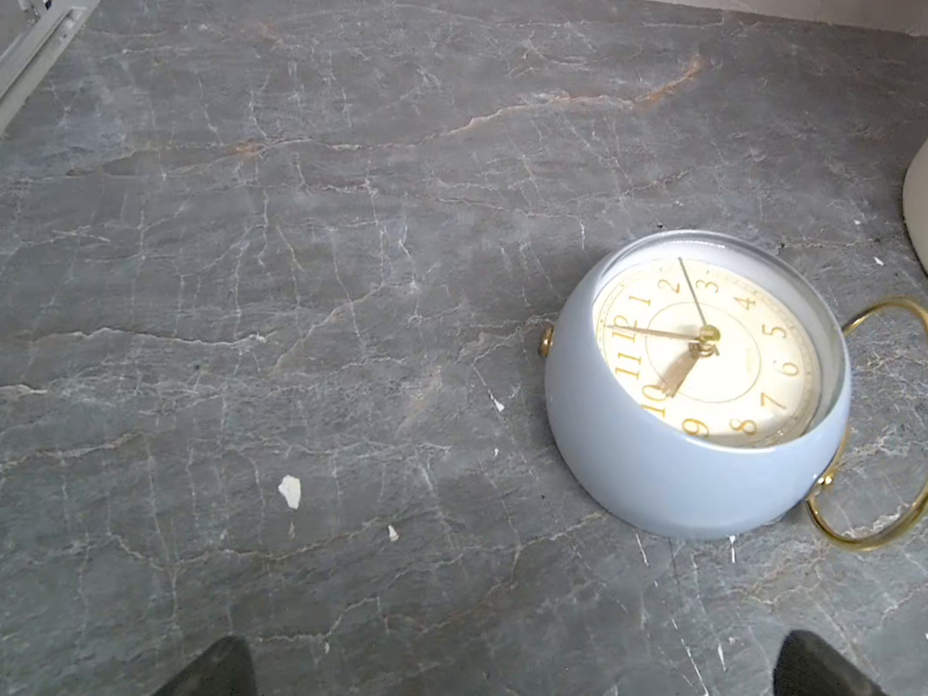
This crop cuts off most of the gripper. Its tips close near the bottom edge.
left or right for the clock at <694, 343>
The clock at <694, 343>? right.

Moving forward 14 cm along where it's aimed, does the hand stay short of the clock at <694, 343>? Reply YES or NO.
NO.

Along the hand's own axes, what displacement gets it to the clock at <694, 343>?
Move 5.3 cm right, 2.6 cm up and 7.8 cm forward.

